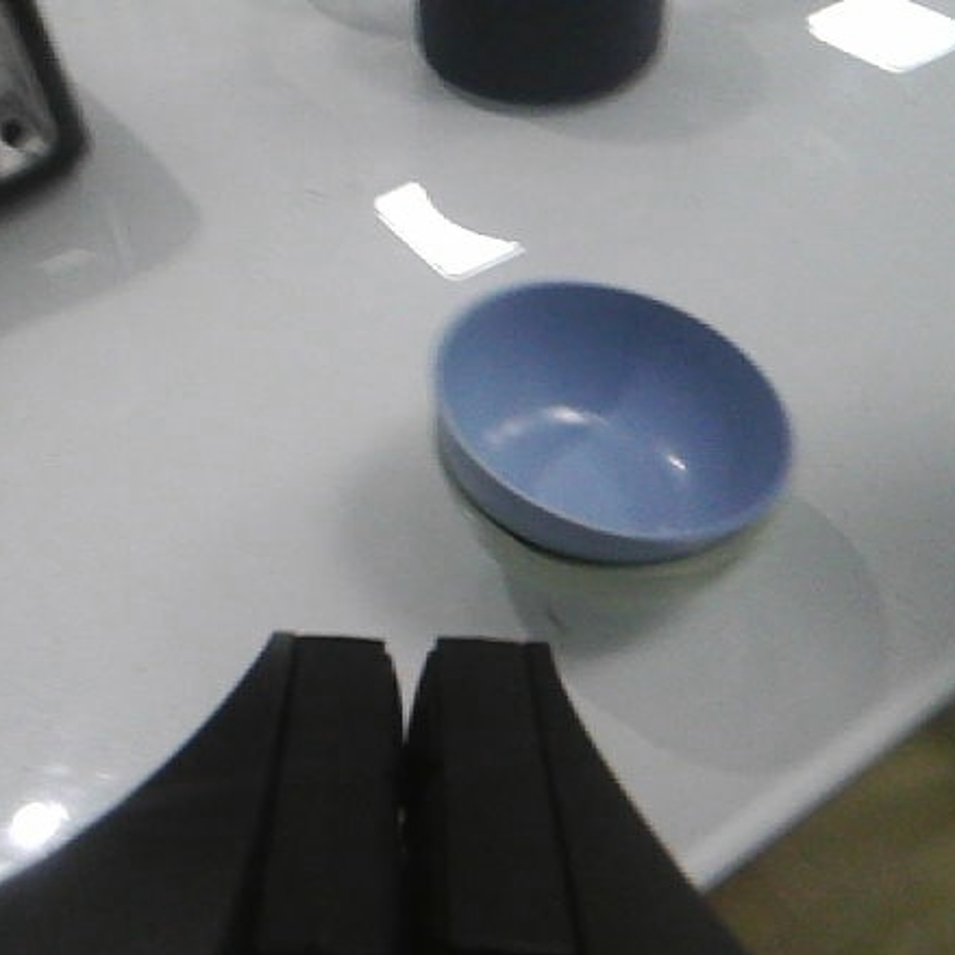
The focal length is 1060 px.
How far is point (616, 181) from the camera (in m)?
0.613
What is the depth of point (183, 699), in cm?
39.9
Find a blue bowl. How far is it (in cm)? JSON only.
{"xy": [610, 425], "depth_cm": 45.1}
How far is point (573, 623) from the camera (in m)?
0.412
